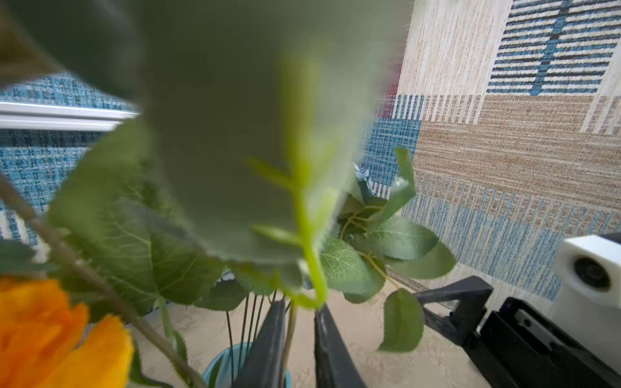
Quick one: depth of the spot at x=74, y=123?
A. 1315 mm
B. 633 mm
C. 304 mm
C
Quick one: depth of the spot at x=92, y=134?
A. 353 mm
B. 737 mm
A
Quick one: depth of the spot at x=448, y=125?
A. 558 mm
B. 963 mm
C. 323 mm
A
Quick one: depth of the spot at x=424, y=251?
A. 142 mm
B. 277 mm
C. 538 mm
A
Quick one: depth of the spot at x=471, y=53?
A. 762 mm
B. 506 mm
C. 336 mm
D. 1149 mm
B
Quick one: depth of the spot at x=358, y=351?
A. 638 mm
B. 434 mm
B
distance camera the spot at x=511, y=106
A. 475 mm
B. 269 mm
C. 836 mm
A
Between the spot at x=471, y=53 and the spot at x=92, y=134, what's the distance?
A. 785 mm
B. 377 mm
A
